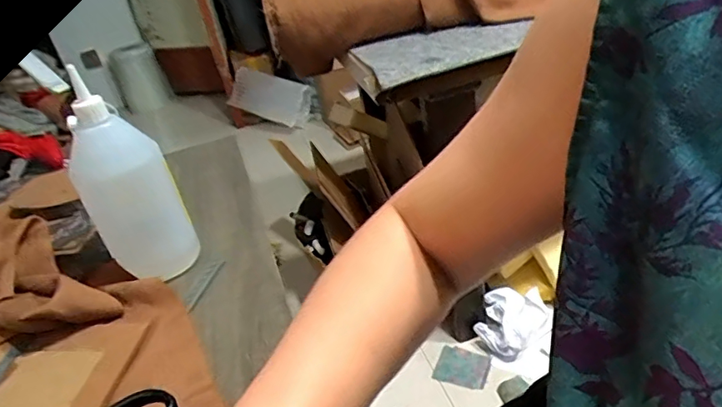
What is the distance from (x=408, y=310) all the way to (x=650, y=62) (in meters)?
0.19

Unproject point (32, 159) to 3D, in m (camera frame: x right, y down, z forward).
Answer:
(-0.859, -0.115, 1.378)

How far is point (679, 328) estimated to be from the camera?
6.66 inches

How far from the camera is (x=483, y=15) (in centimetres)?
91.5

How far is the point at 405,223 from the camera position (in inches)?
13.45

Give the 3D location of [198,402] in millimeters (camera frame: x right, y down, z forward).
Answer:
(-113, 139, 367)

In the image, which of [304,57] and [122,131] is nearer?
[122,131]

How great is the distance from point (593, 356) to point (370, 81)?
670 mm

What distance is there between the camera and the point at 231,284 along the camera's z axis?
476 mm

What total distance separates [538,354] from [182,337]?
996mm

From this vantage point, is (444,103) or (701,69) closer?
(701,69)

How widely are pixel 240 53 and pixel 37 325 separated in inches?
88.10

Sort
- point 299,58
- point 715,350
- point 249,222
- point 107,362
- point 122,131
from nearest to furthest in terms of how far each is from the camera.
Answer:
point 715,350 → point 107,362 → point 122,131 → point 249,222 → point 299,58

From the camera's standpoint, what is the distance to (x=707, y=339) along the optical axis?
0.16 metres

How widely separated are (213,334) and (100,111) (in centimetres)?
20.8

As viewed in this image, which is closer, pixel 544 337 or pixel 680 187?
pixel 680 187

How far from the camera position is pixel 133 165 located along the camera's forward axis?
1.535 ft

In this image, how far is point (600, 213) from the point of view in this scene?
217mm

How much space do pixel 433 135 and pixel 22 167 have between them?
1.03 metres

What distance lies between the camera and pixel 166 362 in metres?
0.41

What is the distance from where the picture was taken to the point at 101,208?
1.593 ft

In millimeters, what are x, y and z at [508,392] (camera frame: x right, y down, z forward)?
(327, 419, 1168)

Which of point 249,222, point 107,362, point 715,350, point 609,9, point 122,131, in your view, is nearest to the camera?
point 715,350
